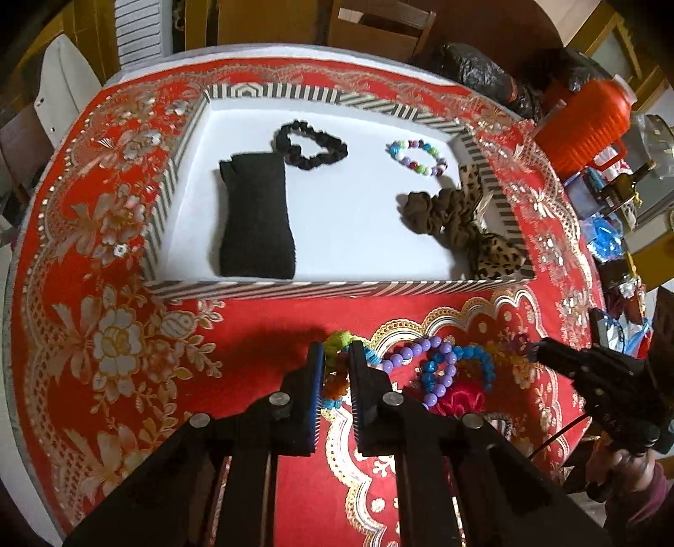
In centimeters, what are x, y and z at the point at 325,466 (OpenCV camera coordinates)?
(-0.8, 12.3, 14.1)

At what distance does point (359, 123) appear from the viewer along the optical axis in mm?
267

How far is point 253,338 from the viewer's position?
0.161 m

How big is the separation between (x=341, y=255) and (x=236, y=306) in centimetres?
8.7

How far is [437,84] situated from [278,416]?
0.652 metres

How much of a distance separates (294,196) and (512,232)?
23.2 centimetres

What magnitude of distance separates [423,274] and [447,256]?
0.126ft

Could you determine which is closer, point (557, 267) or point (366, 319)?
point (366, 319)

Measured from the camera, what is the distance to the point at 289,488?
0.424 ft

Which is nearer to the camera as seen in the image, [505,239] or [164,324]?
[164,324]

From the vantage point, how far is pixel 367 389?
86 mm

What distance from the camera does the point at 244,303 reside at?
0.168m

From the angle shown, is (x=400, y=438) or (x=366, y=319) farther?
(x=366, y=319)

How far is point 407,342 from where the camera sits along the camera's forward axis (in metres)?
0.189

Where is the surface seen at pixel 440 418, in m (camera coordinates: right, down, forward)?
(0.033, 0.044, 0.070)

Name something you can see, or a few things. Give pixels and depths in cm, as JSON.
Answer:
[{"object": "red tablecloth", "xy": [261, 319], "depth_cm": 16.7}, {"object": "striped tray", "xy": [337, 288], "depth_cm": 15.8}]

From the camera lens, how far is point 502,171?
13.47 inches

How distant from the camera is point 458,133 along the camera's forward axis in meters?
0.290
